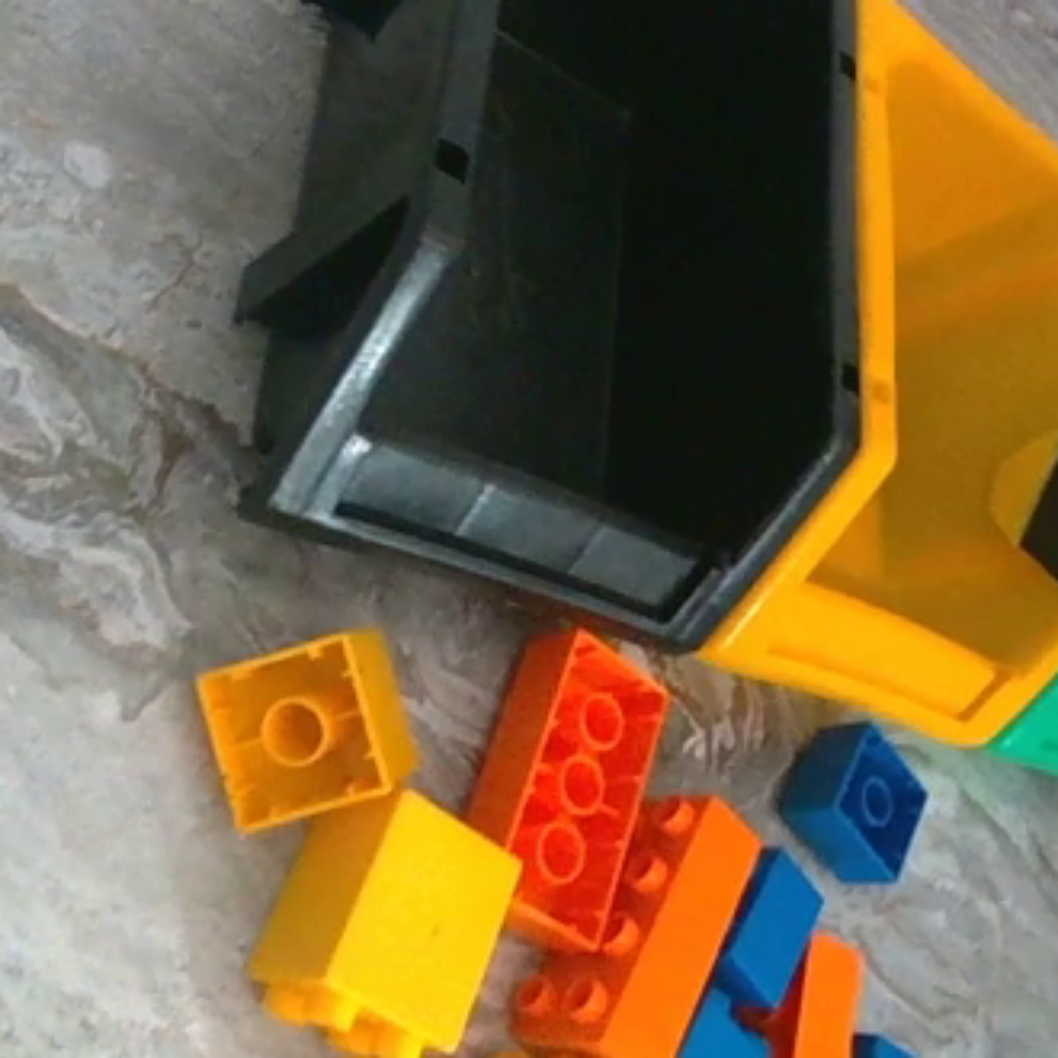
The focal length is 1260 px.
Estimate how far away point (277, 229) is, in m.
0.29
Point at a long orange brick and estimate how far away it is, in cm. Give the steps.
Position in the image: (620, 1001)
Opposite edges: (584, 1053), (695, 797)
Size in the image = √((695 - 584)² + (1053 - 797)²) = 279 px
Real size ≈ 6.3 cm
Distance = focal length · real size / size in the image = 1260 · 6.3 / 279 = 28.5 cm
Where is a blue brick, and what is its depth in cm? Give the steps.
Position in the image: (848, 799)
Opposite edges: (804, 750), (906, 852)
Size in the image = √((906 - 804)² + (852 - 750)²) = 144 px
Real size ≈ 3.9 cm
Distance = focal length · real size / size in the image = 1260 · 3.9 / 144 = 34.1 cm
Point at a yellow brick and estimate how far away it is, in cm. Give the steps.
Position in the image: (386, 928)
Opposite edges: (286, 879), (485, 969)
Size in the image = √((485 - 286)² + (969 - 879)²) = 218 px
Real size ≈ 4.2 cm
Distance = focal length · real size / size in the image = 1260 · 4.2 / 218 = 24.3 cm
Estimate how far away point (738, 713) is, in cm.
34.9
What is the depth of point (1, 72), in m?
0.26
